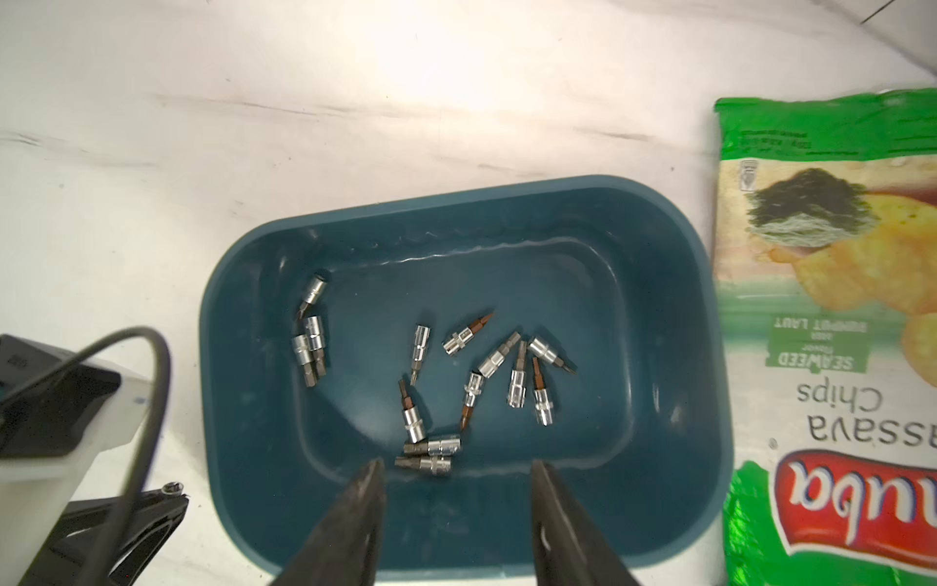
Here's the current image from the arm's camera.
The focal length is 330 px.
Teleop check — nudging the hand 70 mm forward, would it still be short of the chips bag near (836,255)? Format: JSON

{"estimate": true}

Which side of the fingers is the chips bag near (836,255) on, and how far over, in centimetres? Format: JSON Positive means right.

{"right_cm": 21.0}

